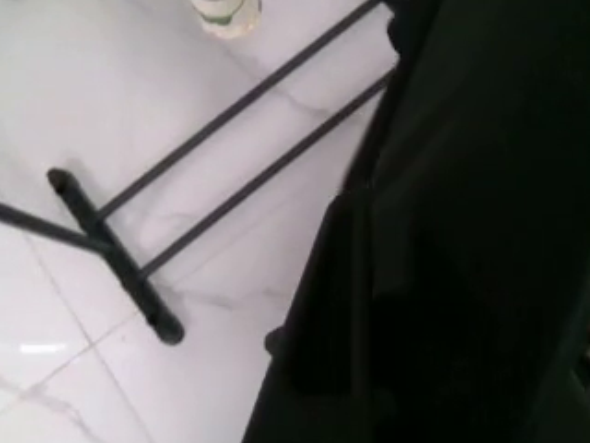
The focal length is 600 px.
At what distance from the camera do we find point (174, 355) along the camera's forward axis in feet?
3.489

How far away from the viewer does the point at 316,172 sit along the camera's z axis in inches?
43.35

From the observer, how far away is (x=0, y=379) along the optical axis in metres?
1.096

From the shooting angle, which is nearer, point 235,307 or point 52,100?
point 235,307

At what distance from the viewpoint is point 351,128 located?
43.63 inches

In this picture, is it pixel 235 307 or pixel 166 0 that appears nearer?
pixel 235 307

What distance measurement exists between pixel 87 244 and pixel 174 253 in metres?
0.155

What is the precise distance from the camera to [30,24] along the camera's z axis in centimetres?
124.9

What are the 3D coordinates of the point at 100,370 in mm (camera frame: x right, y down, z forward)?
(-335, 261, 1075)

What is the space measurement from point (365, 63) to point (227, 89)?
0.880ft

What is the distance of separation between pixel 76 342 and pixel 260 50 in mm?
637

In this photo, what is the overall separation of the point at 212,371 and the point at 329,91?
0.552 m

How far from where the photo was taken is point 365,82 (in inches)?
44.34

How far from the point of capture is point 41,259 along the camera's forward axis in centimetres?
113.5

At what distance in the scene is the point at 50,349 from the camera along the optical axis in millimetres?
1096

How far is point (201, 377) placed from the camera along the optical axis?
41.31 inches

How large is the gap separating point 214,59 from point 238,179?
0.820ft

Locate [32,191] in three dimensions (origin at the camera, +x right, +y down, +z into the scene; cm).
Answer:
(-49.1, -5.6, 117.6)

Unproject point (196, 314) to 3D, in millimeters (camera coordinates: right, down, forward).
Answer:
(-169, 166, 1075)

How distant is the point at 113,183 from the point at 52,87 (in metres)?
0.241
